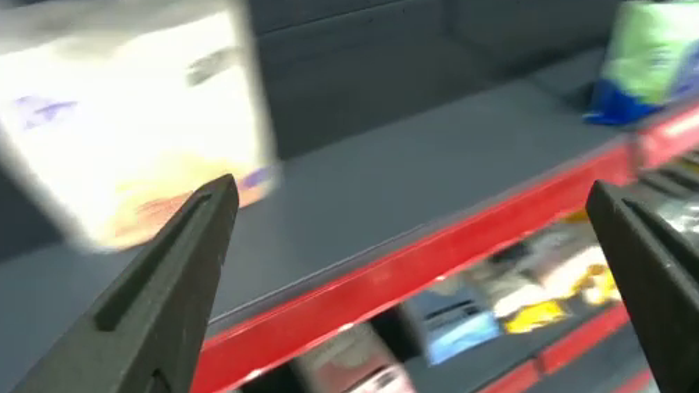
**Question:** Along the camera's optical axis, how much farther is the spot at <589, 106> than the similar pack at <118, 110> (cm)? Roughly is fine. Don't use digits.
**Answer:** Sixteen centimetres.

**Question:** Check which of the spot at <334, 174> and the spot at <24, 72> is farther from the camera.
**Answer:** The spot at <334, 174>.

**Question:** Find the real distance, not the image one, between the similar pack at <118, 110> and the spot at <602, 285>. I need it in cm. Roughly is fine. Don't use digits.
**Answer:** Seventy-six centimetres.

